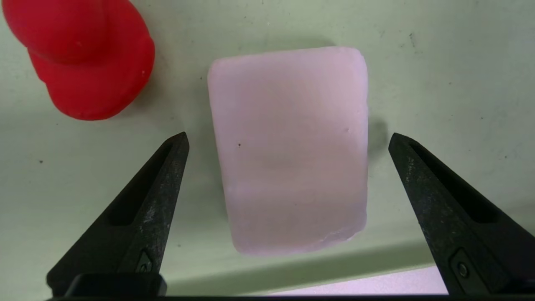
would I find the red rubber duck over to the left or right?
left
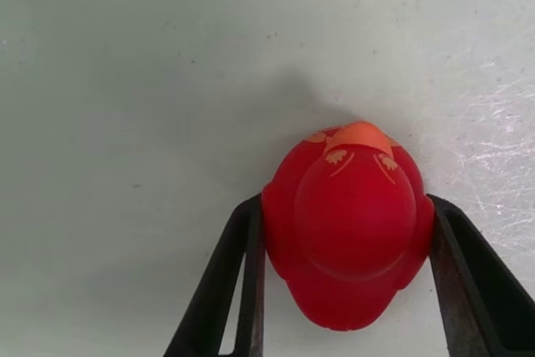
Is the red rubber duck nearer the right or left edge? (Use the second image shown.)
right
